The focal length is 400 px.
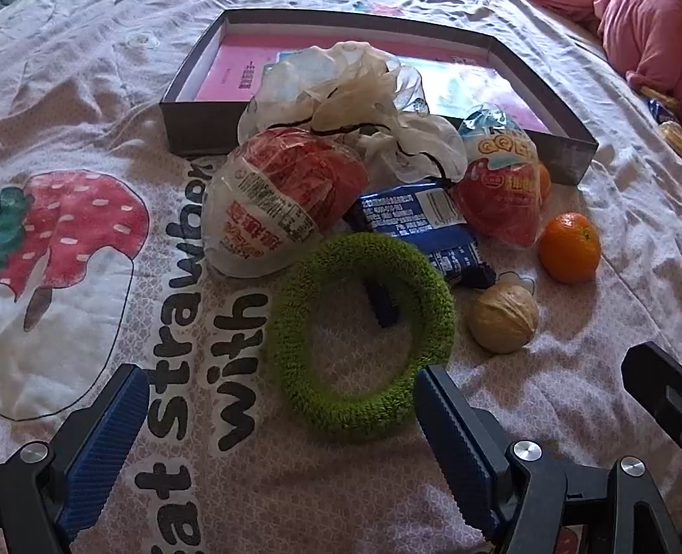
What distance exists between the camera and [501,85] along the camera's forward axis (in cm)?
34.0

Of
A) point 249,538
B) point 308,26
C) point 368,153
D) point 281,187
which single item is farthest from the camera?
point 308,26

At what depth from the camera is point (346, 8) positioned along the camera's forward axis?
441mm

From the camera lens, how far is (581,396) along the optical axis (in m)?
0.16

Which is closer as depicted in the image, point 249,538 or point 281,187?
point 249,538

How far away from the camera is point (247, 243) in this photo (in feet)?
0.51

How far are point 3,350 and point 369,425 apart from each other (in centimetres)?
16.3

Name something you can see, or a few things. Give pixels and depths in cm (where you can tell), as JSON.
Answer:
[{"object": "green fuzzy ring", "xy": [359, 329]}, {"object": "walnut", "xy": [503, 319], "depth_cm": 16.2}, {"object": "blue snack packet", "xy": [421, 222], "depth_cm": 18.6}, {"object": "crumpled white plastic bag", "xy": [356, 96], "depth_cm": 15.2}, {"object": "shallow dark box", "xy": [559, 113], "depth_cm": 28.3}]

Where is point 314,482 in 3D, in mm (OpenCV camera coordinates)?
(-8, 76, 133)

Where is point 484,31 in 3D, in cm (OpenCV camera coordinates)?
(22.3, -35.1, 47.9)

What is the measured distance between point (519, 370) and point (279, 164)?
0.14 metres

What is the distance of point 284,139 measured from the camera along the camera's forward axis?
0.16 metres

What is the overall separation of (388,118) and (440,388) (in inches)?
4.16

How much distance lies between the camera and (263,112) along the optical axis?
16.6 centimetres

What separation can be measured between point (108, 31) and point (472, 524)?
49.3cm

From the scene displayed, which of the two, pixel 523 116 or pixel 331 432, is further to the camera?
pixel 523 116

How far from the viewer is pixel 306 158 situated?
0.511 feet

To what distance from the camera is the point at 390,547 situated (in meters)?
0.12
